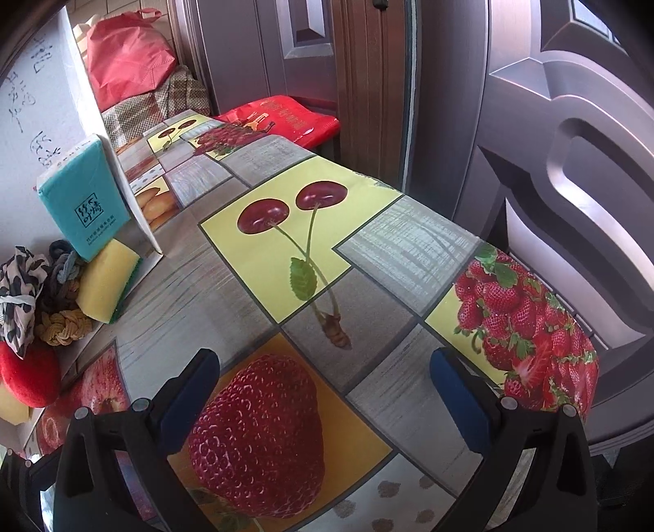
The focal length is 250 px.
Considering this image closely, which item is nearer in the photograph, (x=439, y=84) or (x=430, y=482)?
(x=430, y=482)

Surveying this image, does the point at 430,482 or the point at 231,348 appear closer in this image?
the point at 430,482

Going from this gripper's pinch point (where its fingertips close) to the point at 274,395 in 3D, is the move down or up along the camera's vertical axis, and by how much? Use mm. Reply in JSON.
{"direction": "down", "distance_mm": 18}

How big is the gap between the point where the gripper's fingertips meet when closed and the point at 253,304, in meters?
0.05

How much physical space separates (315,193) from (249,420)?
0.524ft

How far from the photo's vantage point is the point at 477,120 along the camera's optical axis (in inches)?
10.34

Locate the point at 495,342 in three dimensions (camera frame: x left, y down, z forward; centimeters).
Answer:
(-8.8, 3.4, 10.5)

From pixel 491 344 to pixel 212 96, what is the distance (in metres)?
0.82

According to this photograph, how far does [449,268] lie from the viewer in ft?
0.44

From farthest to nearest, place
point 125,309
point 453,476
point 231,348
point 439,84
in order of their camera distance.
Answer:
point 439,84
point 125,309
point 231,348
point 453,476

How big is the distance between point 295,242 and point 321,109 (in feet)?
1.77

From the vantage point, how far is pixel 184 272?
15.7cm

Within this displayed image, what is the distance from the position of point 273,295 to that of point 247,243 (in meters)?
0.05

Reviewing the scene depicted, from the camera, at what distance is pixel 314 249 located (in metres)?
0.15

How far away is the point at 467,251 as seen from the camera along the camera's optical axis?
0.14 metres

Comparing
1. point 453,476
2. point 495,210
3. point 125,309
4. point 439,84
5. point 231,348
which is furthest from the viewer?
point 495,210

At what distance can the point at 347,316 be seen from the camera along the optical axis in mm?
127

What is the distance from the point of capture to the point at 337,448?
0.09 meters

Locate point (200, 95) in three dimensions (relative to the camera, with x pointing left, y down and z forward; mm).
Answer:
(349, -510, 508)

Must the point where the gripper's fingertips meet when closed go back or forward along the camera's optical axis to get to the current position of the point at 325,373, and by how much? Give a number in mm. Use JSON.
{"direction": "back", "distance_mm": 18}

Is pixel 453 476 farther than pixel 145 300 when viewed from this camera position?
No

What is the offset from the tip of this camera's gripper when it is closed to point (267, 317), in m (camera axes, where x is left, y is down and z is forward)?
(0.031, -0.015, 0.001)

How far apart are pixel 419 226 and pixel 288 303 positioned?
0.10m

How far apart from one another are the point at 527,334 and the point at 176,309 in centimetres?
20.8

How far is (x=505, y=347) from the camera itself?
0.10 metres

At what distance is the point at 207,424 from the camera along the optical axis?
0.321ft

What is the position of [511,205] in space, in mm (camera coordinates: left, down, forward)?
(-297, -115, 306)
